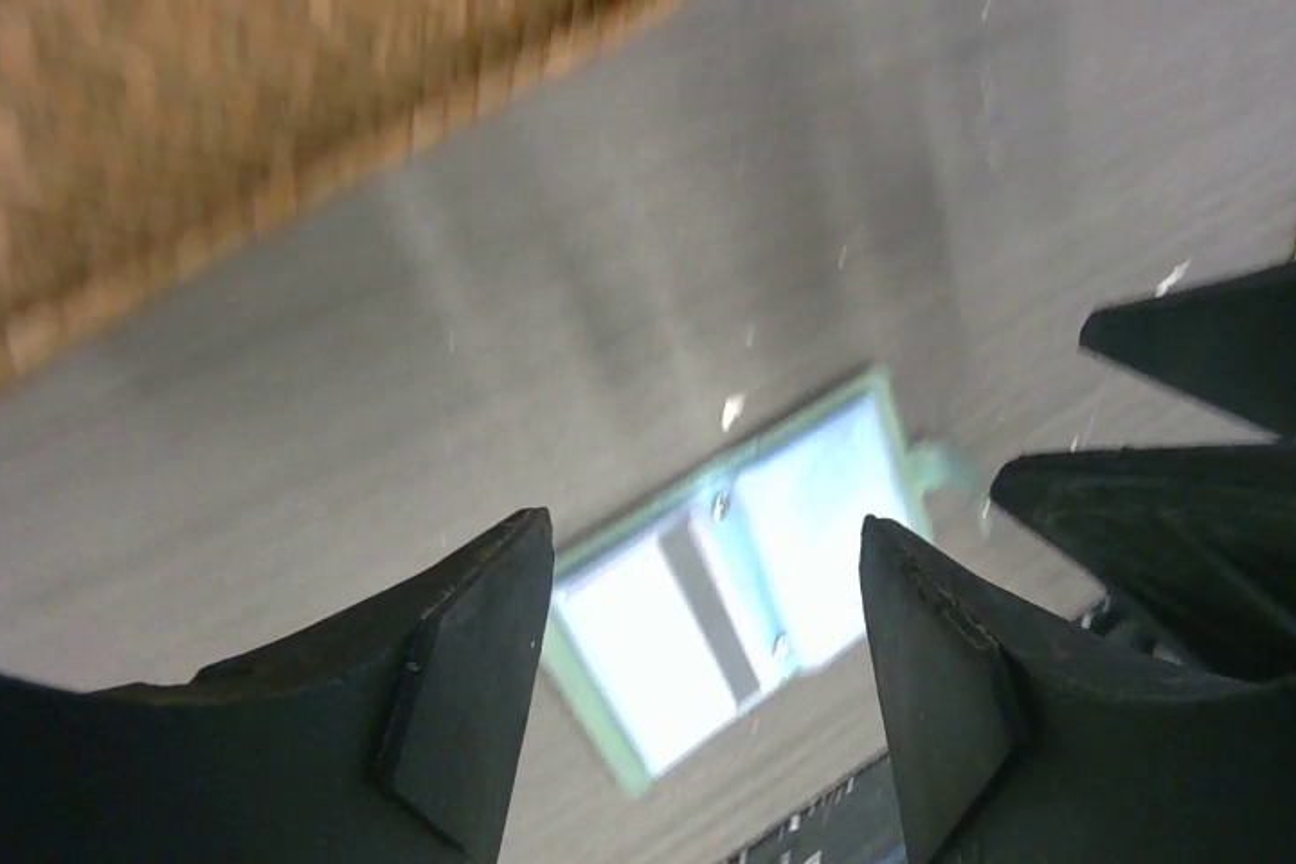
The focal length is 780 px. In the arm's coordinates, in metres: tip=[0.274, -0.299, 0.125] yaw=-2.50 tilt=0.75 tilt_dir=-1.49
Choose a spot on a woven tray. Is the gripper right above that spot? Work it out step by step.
Woven tray: pixel (168, 121)
Where the gripper would land: (546, 412)
Error right in the picture ≈ -0.088 m
Error up in the picture ≈ 0.081 m
Picture right, in the arm's axes = (cos(yaw), sin(yaw)) = (cos(-2.50), sin(-2.50)) = (-0.801, -0.598)
Picture up, in the arm's axes = (-sin(yaw), cos(yaw)) = (0.598, -0.801)
Move = error right * picture right + error up * picture up = -0.088 * (-0.801, -0.598) + 0.081 * (0.598, -0.801) = (0.119, -0.012) m
Goal = tip + move = (0.274, -0.299) + (0.119, -0.012) = (0.393, -0.311) m
Length of the move = sqrt(0.119^2 + (-0.012)^2) = 0.120 m
Lined up (within 0.02 m)? 0.120 >= 0.02, so no
